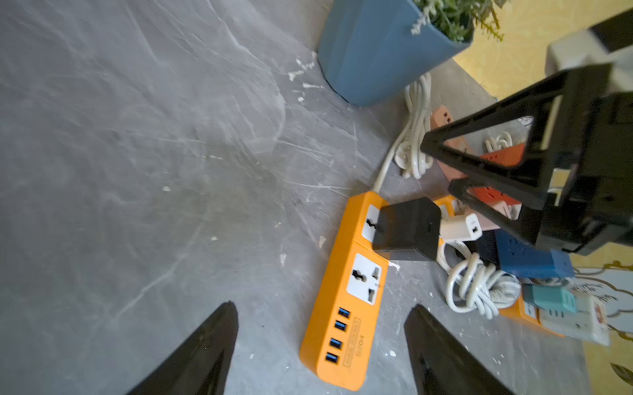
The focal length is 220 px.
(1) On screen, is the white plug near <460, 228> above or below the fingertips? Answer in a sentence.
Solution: The white plug near <460, 228> appears above the fingertips in the picture.
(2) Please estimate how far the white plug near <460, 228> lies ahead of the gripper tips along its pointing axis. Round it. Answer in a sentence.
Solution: For the fingertips to be even with the white plug near <460, 228>, the arm must advance 14 centimetres.
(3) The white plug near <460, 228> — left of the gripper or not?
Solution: No.
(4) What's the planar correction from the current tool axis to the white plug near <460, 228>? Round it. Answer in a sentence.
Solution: The alignment correction needed for the white plug near <460, 228> in the tool frame is 16 centimetres to the right and 6 centimetres down.
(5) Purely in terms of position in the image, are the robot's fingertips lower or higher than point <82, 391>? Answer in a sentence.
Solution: The robot's fingertips are higher in the image.
